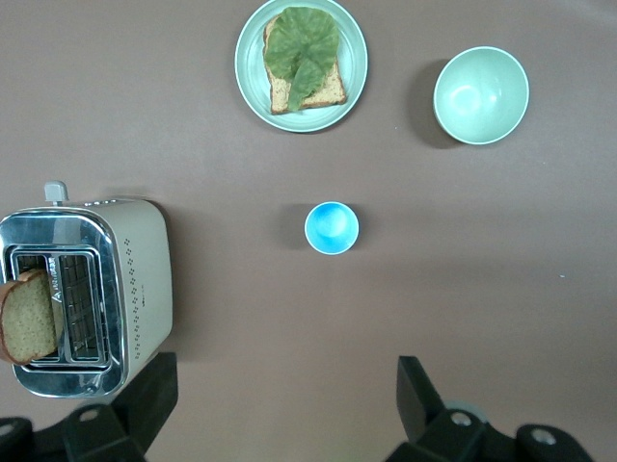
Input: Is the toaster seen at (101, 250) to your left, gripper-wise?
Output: yes
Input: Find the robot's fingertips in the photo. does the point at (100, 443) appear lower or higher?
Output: lower
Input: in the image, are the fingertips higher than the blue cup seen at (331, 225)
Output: no
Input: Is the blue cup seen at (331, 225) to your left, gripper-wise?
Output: no
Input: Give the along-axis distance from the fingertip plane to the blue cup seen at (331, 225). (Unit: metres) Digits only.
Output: 0.444
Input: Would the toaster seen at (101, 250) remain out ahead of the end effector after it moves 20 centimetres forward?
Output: yes
